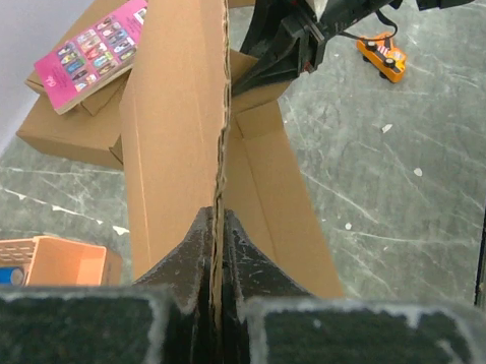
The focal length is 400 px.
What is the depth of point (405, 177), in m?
0.471
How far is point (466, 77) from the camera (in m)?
0.513
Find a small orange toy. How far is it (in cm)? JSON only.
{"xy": [379, 56], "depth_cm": 53.9}
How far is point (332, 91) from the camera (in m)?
0.558
